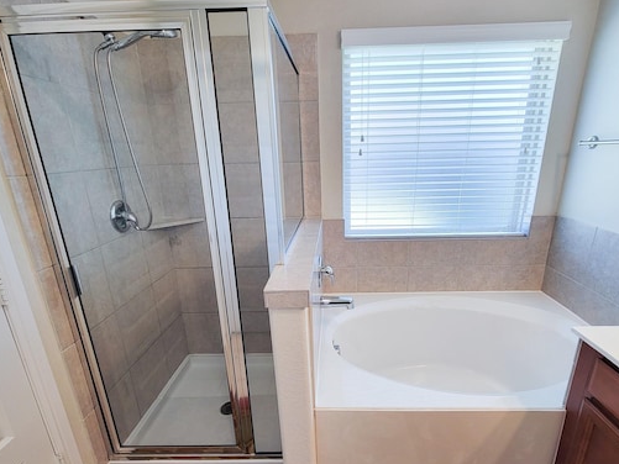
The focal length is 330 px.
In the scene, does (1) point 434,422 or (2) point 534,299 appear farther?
(2) point 534,299

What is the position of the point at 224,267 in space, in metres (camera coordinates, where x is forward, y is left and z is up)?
(1.29, 0.33, -0.14)

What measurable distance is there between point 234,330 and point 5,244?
2.57 ft

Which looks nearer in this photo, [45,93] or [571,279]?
[45,93]

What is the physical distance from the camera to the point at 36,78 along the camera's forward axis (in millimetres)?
1243

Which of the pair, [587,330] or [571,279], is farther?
[571,279]

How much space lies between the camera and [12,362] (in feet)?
3.60

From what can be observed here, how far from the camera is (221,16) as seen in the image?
107 centimetres

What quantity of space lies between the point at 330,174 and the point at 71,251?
4.16 feet

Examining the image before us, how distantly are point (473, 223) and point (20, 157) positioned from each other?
210 centimetres

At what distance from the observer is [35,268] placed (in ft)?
3.92

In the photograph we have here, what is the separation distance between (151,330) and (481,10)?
235 cm

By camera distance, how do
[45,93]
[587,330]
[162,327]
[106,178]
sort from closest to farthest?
[587,330], [45,93], [106,178], [162,327]

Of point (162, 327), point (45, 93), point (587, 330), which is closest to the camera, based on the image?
point (587, 330)

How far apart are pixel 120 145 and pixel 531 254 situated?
230 cm

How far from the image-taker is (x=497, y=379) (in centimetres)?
178

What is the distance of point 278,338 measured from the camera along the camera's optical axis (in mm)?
1014

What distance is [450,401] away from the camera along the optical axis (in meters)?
1.13

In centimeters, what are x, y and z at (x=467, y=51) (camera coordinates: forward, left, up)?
(172, -82, 92)

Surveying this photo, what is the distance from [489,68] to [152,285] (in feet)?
6.93

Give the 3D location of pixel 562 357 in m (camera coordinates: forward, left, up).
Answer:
(1.52, -1.24, -0.62)

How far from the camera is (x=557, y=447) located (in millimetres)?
1084

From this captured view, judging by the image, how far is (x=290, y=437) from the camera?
3.68 feet
